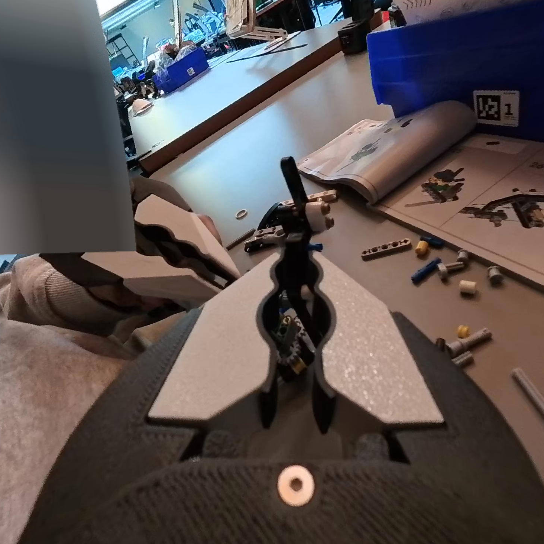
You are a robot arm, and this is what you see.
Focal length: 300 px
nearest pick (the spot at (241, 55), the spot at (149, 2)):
The spot at (241, 55).
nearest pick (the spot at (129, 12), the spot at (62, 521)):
The spot at (62, 521).
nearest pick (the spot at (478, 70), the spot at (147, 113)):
The spot at (478, 70).
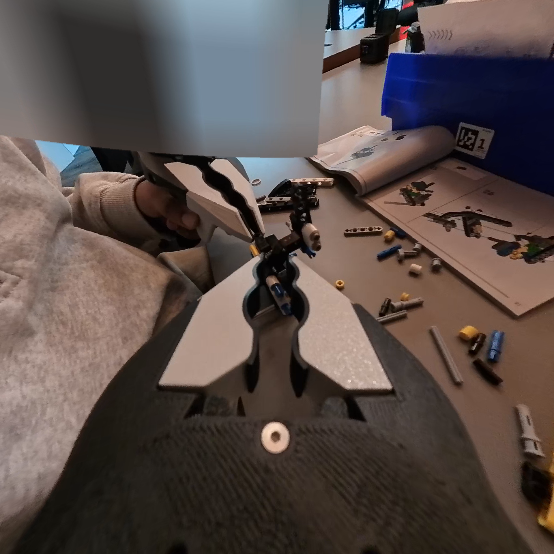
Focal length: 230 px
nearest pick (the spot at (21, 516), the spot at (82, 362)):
The spot at (21, 516).
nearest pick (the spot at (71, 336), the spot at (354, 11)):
The spot at (71, 336).
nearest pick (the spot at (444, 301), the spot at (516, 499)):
The spot at (516, 499).
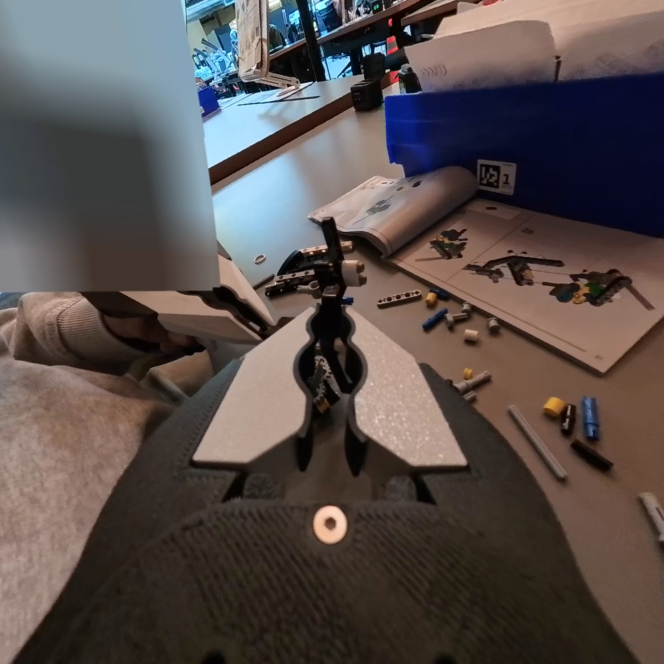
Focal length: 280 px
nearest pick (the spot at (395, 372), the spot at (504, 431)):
The spot at (395, 372).
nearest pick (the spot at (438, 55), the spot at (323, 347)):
The spot at (323, 347).
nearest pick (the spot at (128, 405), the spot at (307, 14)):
The spot at (128, 405).
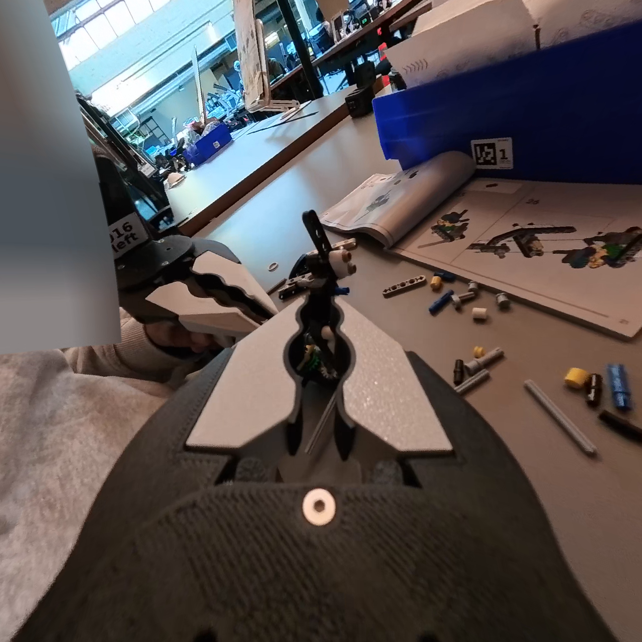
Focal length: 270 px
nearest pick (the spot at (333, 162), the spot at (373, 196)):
The spot at (373, 196).
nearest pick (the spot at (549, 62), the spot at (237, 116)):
The spot at (549, 62).
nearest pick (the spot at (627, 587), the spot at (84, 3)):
The spot at (627, 587).
